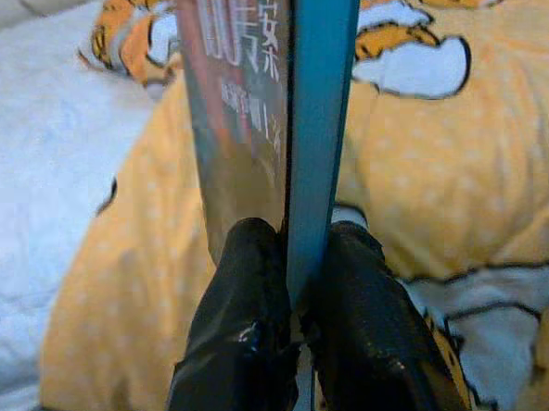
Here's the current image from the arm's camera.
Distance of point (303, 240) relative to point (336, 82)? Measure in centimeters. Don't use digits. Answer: Three centimetres.
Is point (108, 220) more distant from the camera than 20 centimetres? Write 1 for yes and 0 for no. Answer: 1
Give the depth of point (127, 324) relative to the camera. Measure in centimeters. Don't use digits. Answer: Thirty centimetres.
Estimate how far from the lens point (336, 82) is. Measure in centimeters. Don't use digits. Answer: Six centimetres.
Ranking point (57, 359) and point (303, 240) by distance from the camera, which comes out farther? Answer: Point (57, 359).
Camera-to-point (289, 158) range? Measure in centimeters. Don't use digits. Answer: Seven centimetres.
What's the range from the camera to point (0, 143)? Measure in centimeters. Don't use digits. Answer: Fifty-two centimetres.
